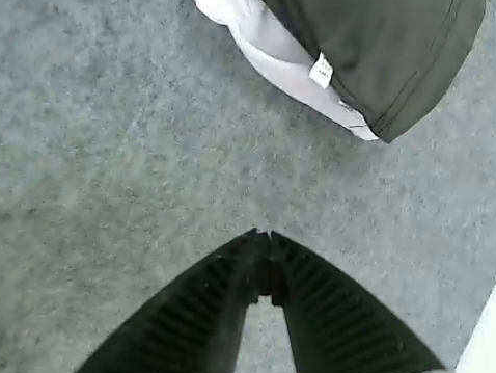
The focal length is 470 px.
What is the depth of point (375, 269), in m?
0.37
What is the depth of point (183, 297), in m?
0.10
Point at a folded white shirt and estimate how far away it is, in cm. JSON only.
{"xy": [252, 26], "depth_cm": 22.8}
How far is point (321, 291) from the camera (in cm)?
11.0
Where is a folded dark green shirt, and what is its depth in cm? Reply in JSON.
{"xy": [370, 10], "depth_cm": 24.2}
